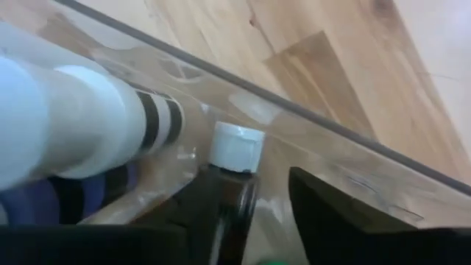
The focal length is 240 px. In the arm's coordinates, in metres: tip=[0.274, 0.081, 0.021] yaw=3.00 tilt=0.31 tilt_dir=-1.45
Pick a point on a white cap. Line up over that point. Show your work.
White cap: at (235, 148)
Where the gripper would land: (258, 162)
Gap right in the picture ≈ -0.010 m
Gap up in the picture ≈ 0.013 m
Picture right, in the arm's axes = (cos(yaw), sin(yaw)) = (cos(3.00), sin(3.00)) = (-0.990, 0.141)
Picture up, in the arm's axes = (-sin(yaw), cos(yaw)) = (-0.141, -0.990)
Move = gap right × picture right + gap up × picture up = -0.010 × (-0.990, 0.141) + 0.013 × (-0.141, -0.990) = (0.008, -0.014) m
New position = tip + move = (0.274, 0.081) + (0.008, -0.014) = (0.282, 0.067) m
Length of the move = √(0.008² + (-0.014)²) = 0.016 m
Lined up already (within 0.02 m)? 0.016 < 0.02, so yes
